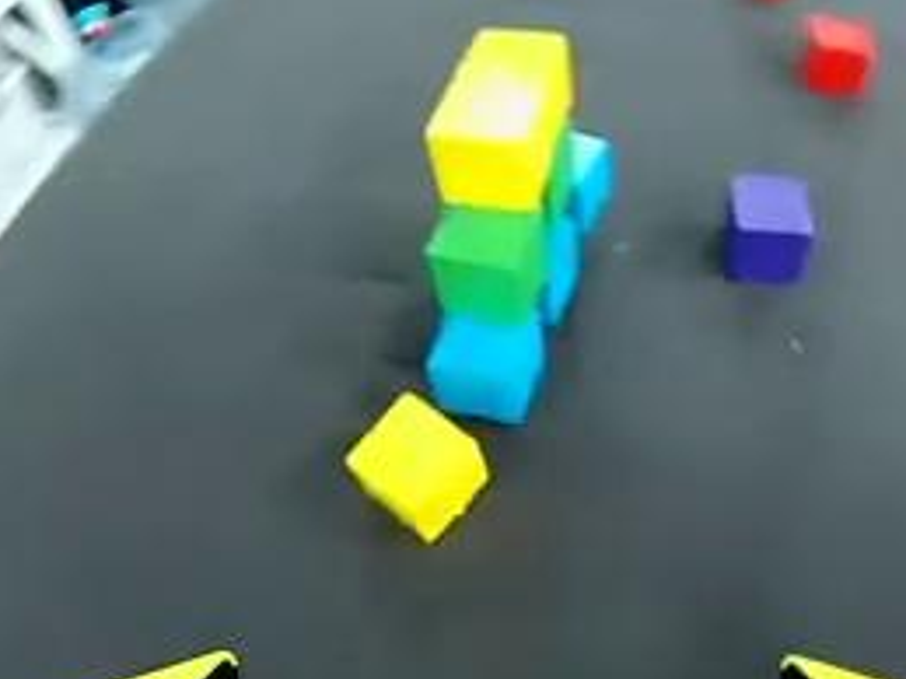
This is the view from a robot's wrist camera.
Prompt: Which of the two gets the larger horizontal pixel coordinate, the blue cube seen at (484, 365) or the purple cube seen at (771, 215)?
Response: The purple cube.

Prompt: Someone facing the camera is told to glance toward the red cube seen at (841, 47). With 12 o'clock straight ahead, should they glance nearer 9 o'clock or 3 o'clock?
Response: 9 o'clock.

Prompt: Ranking the objects by how close they appear to the image's bottom edge, closest first, does the yellow cube seen at (421, 467) rank above the red cube seen at (841, 47)?
Response: Yes.

Prompt: Which arrow key, left or right, moves a cursor on this image from the red cube seen at (841, 47) toward the yellow cube seen at (421, 467)?
Response: Left.

